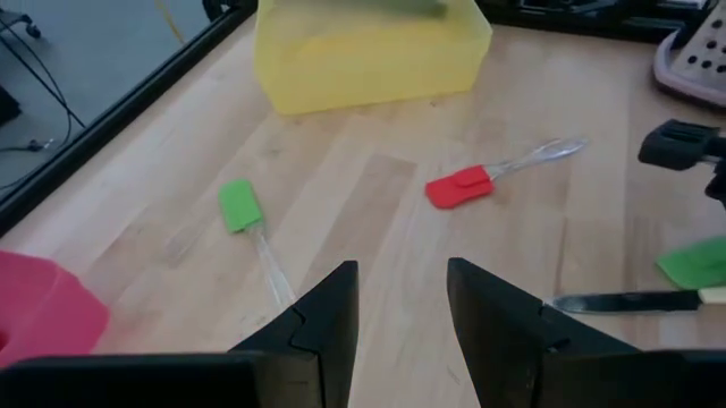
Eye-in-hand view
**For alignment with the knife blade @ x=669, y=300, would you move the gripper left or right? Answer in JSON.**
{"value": "right"}

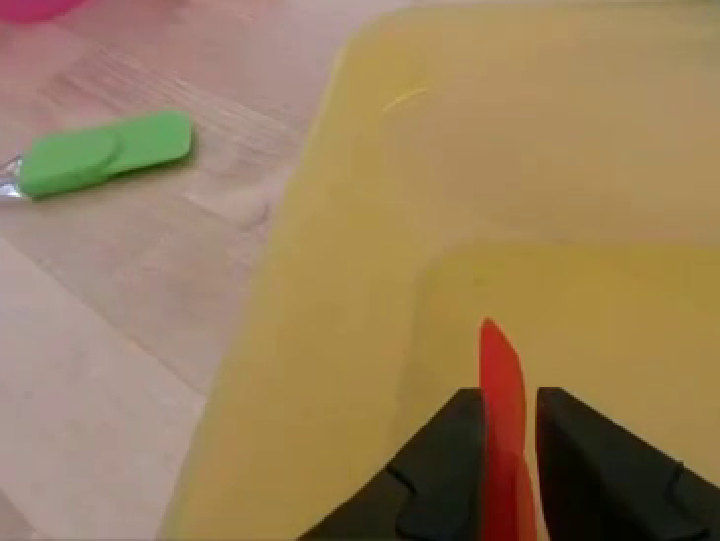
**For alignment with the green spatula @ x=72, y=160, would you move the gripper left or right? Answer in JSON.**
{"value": "left"}

